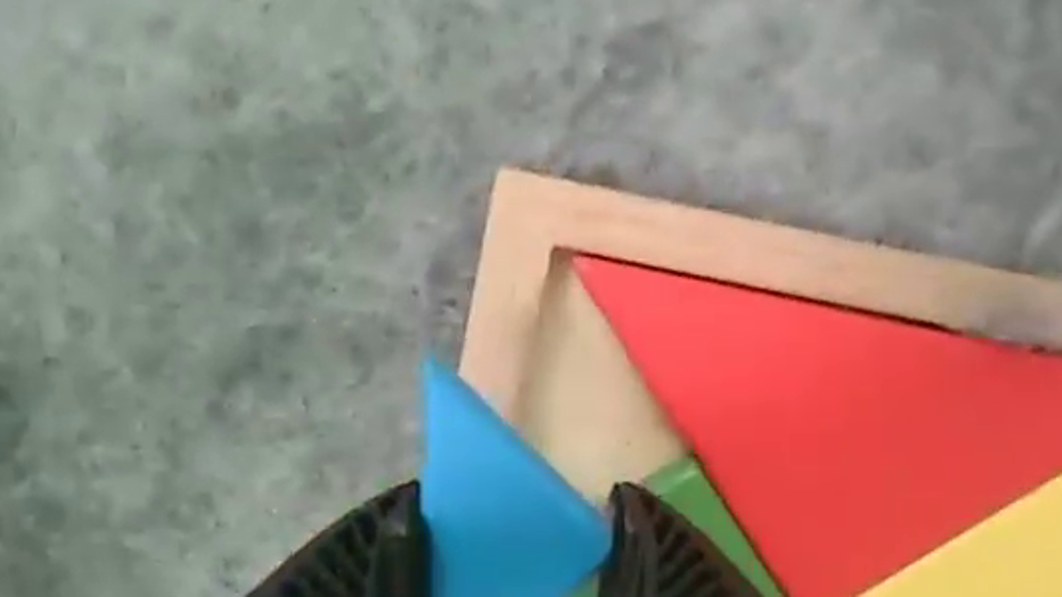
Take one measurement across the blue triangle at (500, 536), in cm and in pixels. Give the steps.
Physical size ≈ 2.3 cm
Endpoints: (430, 537), (609, 535)
Size in pixels = √((609 - 430)² + (537 - 535)²) = 179 px
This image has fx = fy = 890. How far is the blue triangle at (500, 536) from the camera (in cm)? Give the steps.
Depth = focal length · physical size / size in pixels = 890 · 2.3 / 179 = 11.4 cm
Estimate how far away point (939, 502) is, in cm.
13.7
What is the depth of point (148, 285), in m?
0.143
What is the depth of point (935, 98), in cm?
13.7
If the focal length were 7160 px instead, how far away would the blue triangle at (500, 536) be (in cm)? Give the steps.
Depth = focal length · physical size / size in pixels = 7160 · 2.3 / 179 = 92.0 cm
